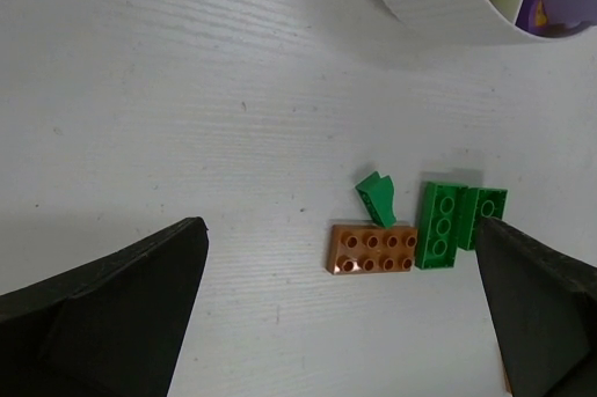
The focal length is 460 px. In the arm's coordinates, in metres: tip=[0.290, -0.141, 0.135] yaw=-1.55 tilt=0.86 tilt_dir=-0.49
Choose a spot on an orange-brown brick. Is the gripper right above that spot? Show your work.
Orange-brown brick: pixel (372, 248)
Where the gripper would land: (235, 175)
Error right in the picture ≈ 0.086 m
Error up in the picture ≈ -0.055 m
Picture right, in the arm's axes = (cos(yaw), sin(yaw)) = (cos(-1.55), sin(-1.55)) = (0.021, -1.000)
Picture up, in the arm's axes = (-sin(yaw), cos(yaw)) = (1.000, 0.021)
Move = error right × picture right + error up × picture up = 0.086 × (0.021, -1.000) + (-0.055) × (1.000, 0.021) = (-0.053, -0.087) m
New position = tip + move = (0.290, -0.141) + (-0.053, -0.087) = (0.237, -0.228) m
Distance to move = √((-0.053)² + (-0.087)²) = 0.102 m
Lined up (within 0.02 m)? 0.102 ≥ 0.02, so no
